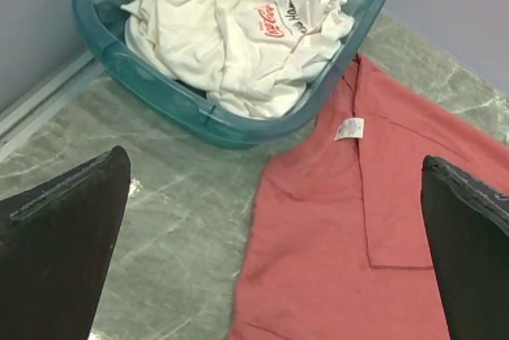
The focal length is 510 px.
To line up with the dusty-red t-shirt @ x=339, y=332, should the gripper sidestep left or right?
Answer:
right
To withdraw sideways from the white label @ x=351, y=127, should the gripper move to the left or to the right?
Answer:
left
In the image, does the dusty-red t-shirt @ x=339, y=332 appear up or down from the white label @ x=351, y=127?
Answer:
down
